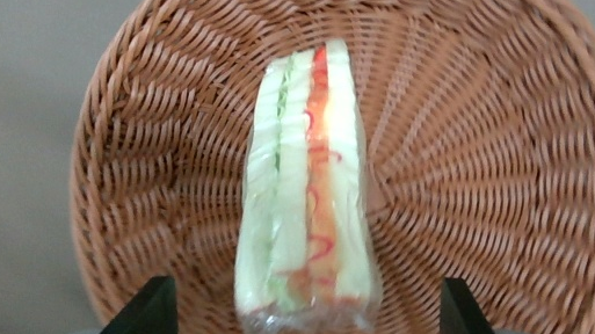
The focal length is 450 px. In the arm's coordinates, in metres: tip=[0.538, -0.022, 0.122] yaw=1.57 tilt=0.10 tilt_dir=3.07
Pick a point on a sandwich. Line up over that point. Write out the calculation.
Sandwich: at (306, 204)
Spot straight below the gripper: (311, 284)
Offset right in the image ~ -0.002 m
Offset up in the image ~ 0.027 m
Image right, in the arm's axes = (cos(yaw), sin(yaw)) = (cos(1.57), sin(1.57)) = (0.001, 1.000)
Image up, in the arm's axes = (-sin(yaw), cos(yaw)) = (-1.000, 0.001)
Move = offset right * image right + offset up * image up = -0.002 * (0.001, 1.000) + 0.027 * (-1.000, 0.001) = (-0.027, -0.002) m
New position = tip + move = (0.538, -0.022) + (-0.027, -0.002) = (0.511, -0.024) m
Distance to move = sqrt((-0.027)**2 + (-0.002)**2) = 0.027 m
Lined up before moving (within 0.02 m)? 0.027 >= 0.02, so no
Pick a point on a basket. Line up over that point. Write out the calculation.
Basket: at (528, 87)
Spot straight below the gripper: (311, 284)
Offset right in the image ~ 0.120 m
Offset up in the image ~ 0.074 m
Image right, in the arm's axes = (cos(yaw), sin(yaw)) = (cos(1.57), sin(1.57)) = (0.001, 1.000)
Image up, in the arm's axes = (-sin(yaw), cos(yaw)) = (-1.000, 0.001)
Move = offset right * image right + offset up * image up = 0.120 * (0.001, 1.000) + 0.074 * (-1.000, 0.001) = (-0.074, 0.120) m
New position = tip + move = (0.538, -0.022) + (-0.074, 0.120) = (0.464, 0.098) m
Distance to move = sqrt((-0.074)**2 + 0.120**2) = 0.141 m
Lined up before moving (within 0.02 m)? 0.141 >= 0.02, so no
